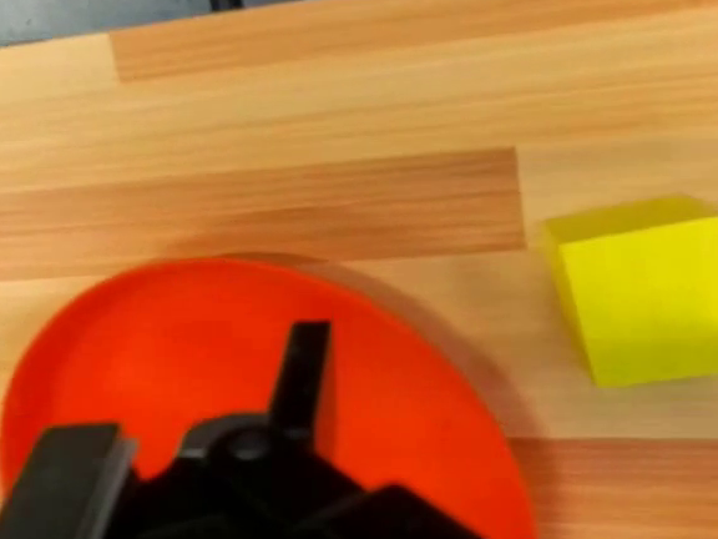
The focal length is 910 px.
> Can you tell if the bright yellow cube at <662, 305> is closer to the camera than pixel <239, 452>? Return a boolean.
False
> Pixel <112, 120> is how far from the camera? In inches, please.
About 11.2 inches.
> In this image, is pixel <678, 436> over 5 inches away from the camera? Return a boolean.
True
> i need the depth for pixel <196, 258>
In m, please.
About 0.269 meters.
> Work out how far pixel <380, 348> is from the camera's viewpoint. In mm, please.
About 274 millimeters.
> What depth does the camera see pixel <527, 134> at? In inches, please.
About 9.6 inches.
